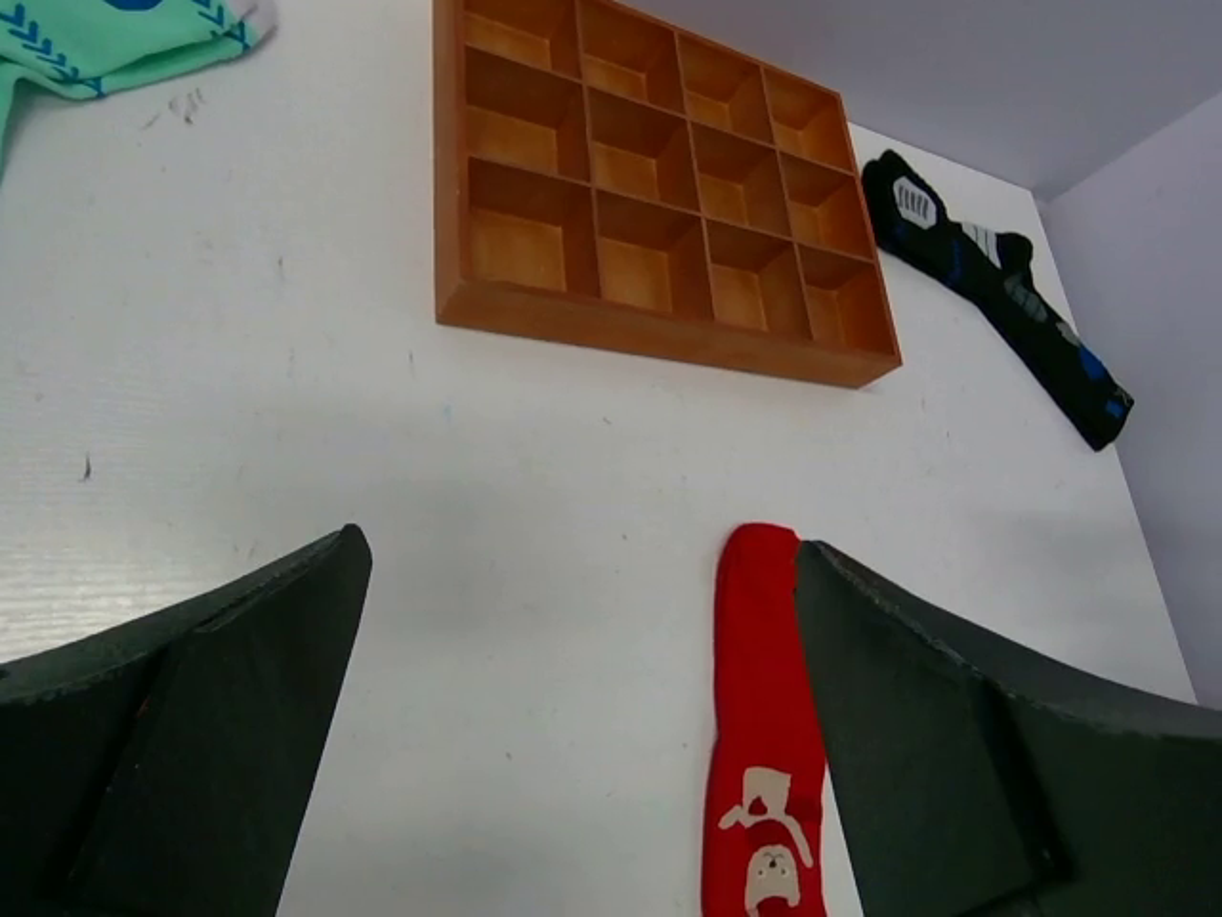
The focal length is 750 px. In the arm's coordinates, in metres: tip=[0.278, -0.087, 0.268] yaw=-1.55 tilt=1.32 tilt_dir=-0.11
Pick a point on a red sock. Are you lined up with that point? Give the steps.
Red sock: at (766, 782)
Going straight down, the gripper lands at: (344, 685)
Error right in the image ≈ 0.247 m
Error up in the image ≈ -0.039 m
Image right, in the arm's axes = (cos(yaw), sin(yaw)) = (cos(-1.55), sin(-1.55)) = (0.021, -1.000)
Image up, in the arm's axes = (-sin(yaw), cos(yaw)) = (1.000, 0.021)
Move = error right × image right + error up × image up = 0.247 × (0.021, -1.000) + (-0.039) × (1.000, 0.021) = (-0.034, -0.248) m
New position = tip + move = (0.278, -0.087) + (-0.034, -0.248) = (0.244, -0.335) m
Length of the move = √((-0.034)² + (-0.248)²) = 0.250 m
Lined up (within 0.02 m)? 0.250 ≥ 0.02, so no
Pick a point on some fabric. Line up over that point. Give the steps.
Fabric: at (83, 48)
Going straight down, the gripper lands at: (344, 685)
Error right in the image ≈ -0.181 m
Error up in the image ≈ 0.301 m
Image right, in the arm's axes = (cos(yaw), sin(yaw)) = (cos(-1.55), sin(-1.55)) = (0.021, -1.000)
Image up, in the arm's axes = (-sin(yaw), cos(yaw)) = (1.000, 0.021)
Move = error right × image right + error up × image up = -0.181 × (0.021, -1.000) + 0.301 × (1.000, 0.021) = (0.297, 0.187) m
New position = tip + move = (0.278, -0.087) + (0.297, 0.187) = (0.575, 0.100) m
Length of the move = √(0.297² + 0.187²) = 0.351 m
Already lined up (within 0.02 m)? 0.351 ≥ 0.02, so no
